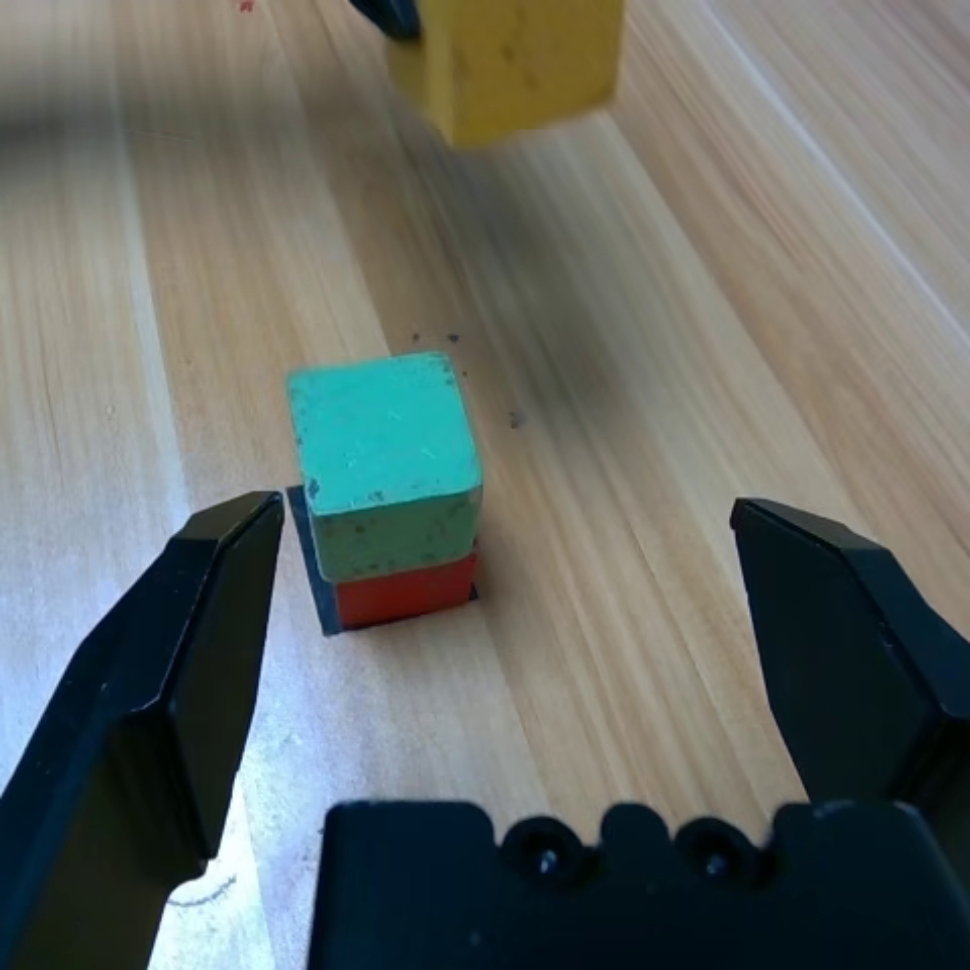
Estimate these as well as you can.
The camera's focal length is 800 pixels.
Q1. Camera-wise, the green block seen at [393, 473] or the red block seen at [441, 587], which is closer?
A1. green block

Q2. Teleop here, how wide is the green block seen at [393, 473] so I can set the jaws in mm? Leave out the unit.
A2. 41

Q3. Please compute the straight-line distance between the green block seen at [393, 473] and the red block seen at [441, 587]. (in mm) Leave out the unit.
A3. 50

